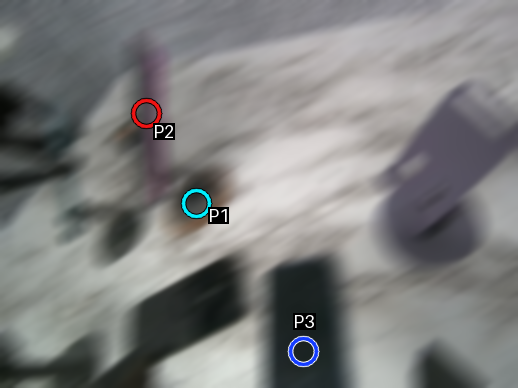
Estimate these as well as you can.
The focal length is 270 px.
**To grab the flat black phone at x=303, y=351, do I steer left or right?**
right

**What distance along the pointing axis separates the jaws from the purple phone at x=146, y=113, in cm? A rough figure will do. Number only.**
22

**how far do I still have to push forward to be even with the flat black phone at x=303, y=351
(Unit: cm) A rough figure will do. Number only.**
10

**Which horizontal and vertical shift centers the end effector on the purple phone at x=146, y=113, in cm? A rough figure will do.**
left 15 / up 5

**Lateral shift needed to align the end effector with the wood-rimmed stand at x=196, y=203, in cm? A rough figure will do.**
left 13

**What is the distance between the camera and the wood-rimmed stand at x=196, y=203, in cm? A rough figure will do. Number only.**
37

